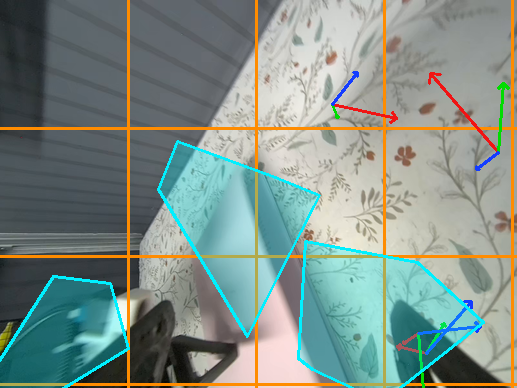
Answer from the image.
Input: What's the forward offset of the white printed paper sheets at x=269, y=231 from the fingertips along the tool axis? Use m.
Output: approximately 0.188 metres
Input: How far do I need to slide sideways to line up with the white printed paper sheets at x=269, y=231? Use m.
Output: left: 0.017 metres
